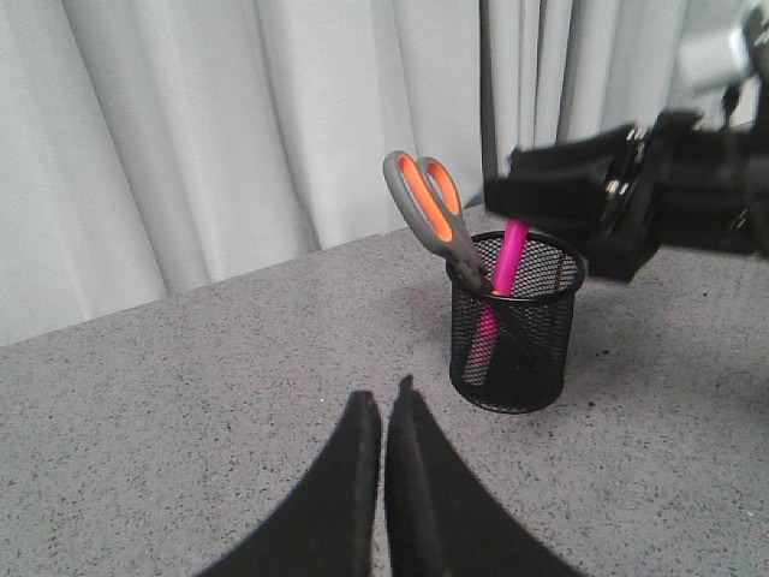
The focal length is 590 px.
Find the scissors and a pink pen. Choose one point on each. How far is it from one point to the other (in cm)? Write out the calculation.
Scissors: pixel (423, 189), depth ≈ 37.7 cm
Pink pen: pixel (517, 231), depth ≈ 35.4 cm
Gap in the image plane ≈ 6.1 cm
Depth gap = 37.7 - 35.4 = 2.3 cm
Total distance = √(gap in the image plane² + depth gap²) = √(6.1² + 2.3²) = 6.5 cm
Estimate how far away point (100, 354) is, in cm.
47.3
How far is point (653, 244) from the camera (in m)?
0.29
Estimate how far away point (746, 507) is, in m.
0.33
